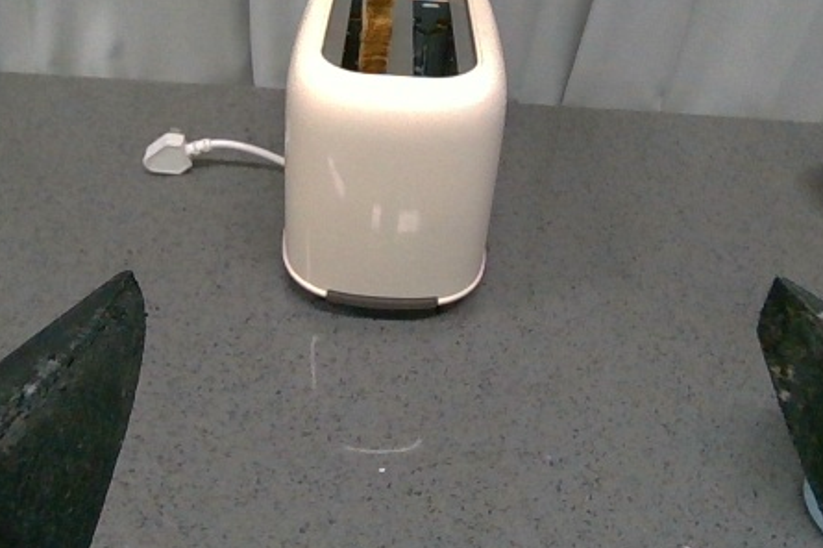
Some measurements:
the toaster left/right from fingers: 2 millimetres left
